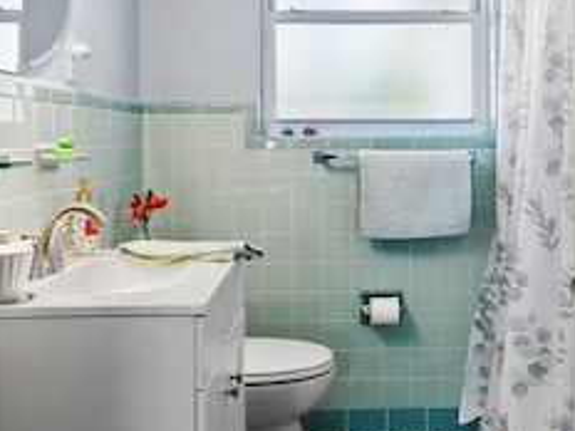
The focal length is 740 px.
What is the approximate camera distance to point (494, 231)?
2.69m

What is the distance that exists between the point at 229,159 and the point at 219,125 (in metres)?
0.13

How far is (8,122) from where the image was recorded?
1.60m

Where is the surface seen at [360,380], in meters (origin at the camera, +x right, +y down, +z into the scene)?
(0.28, 0.59, 2.77)

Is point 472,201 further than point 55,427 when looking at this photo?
Yes

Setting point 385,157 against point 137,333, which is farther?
point 385,157

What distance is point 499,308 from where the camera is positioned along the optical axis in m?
2.47

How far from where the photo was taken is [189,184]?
2740 millimetres

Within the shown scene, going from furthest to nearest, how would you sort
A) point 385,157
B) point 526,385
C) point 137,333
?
1. point 385,157
2. point 526,385
3. point 137,333

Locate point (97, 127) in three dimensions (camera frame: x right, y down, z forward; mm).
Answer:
(-553, -269, 2221)

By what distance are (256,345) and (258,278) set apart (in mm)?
407

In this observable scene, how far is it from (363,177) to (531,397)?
934 mm

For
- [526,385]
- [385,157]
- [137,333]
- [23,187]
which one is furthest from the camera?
[385,157]

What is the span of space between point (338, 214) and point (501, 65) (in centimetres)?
79

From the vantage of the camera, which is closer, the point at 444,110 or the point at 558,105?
the point at 558,105

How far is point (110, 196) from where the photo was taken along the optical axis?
7.69 ft

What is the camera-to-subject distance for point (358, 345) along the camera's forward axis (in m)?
2.76

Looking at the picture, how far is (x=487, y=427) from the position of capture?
8.26 feet

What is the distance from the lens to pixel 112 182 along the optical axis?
7.79ft

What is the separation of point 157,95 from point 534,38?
1.37 m

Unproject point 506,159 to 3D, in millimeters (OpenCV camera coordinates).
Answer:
(745, -192, 2431)

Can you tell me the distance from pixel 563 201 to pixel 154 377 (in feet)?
3.90

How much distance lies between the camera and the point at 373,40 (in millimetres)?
2786
